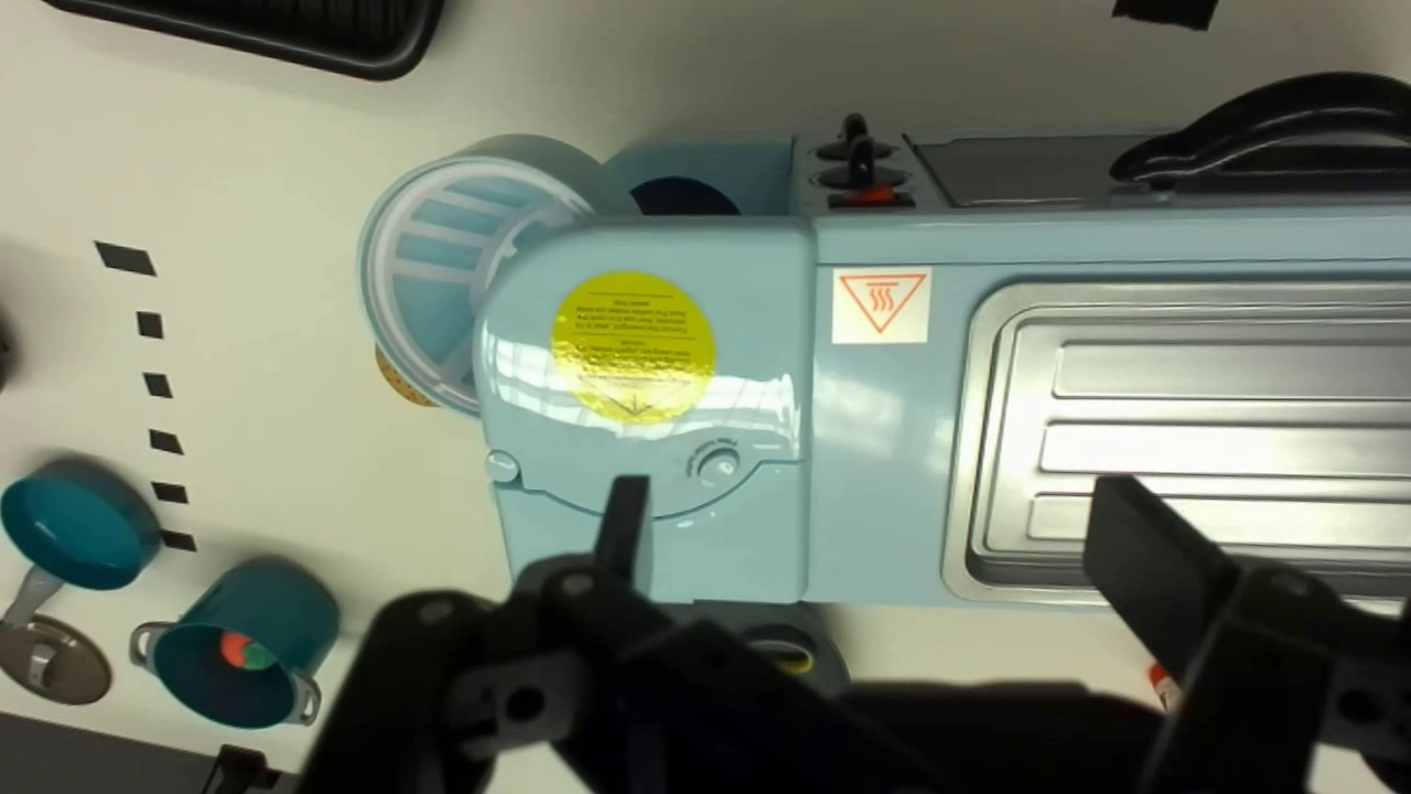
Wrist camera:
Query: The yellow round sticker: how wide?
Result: Probably around 0.064 m.
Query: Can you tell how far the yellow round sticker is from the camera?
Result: Approximately 0.313 m.
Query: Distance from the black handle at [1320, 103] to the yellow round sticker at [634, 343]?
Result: That's roughly 0.252 m.
